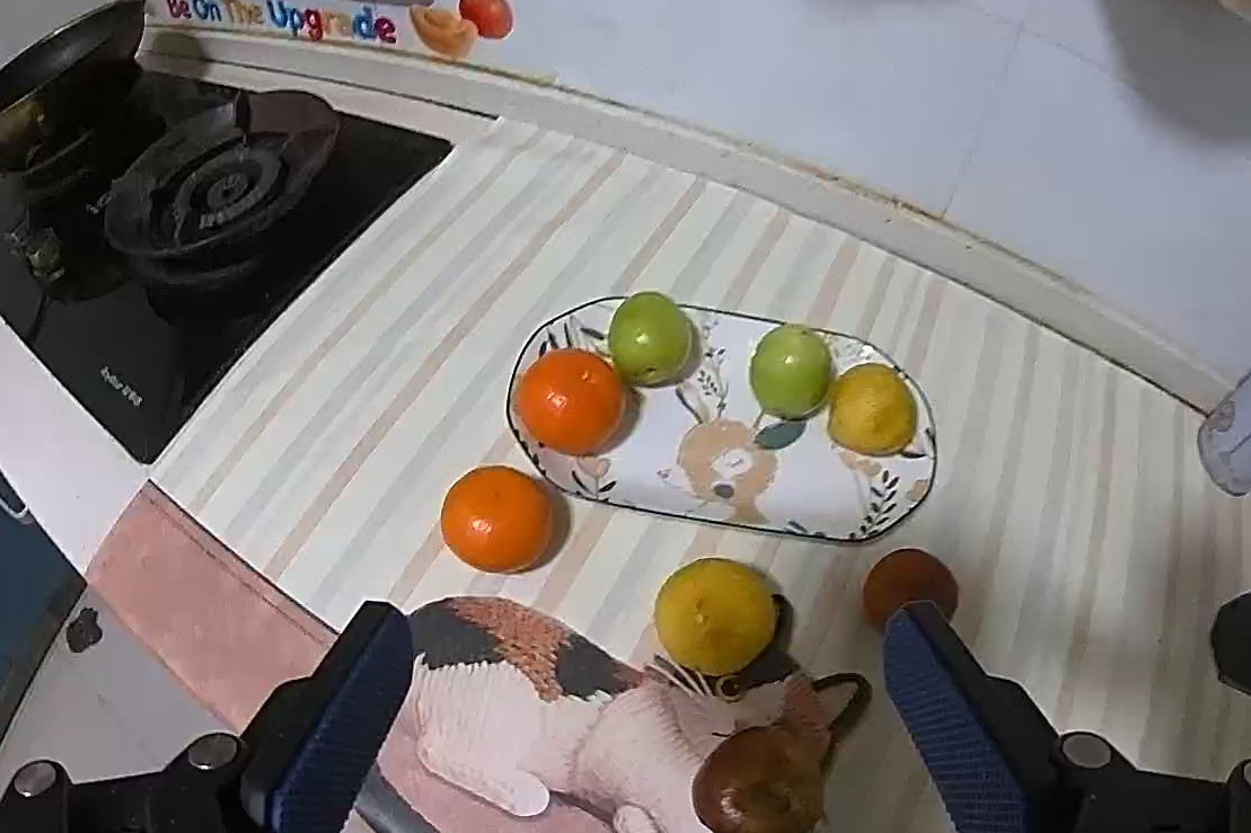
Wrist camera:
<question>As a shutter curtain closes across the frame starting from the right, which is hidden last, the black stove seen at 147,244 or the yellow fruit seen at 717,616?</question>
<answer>the black stove</answer>
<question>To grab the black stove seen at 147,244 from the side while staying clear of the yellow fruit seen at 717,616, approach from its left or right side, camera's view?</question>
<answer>left</answer>
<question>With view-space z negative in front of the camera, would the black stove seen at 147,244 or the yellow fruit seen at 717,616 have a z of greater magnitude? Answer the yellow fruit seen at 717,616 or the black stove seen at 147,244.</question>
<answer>the black stove</answer>
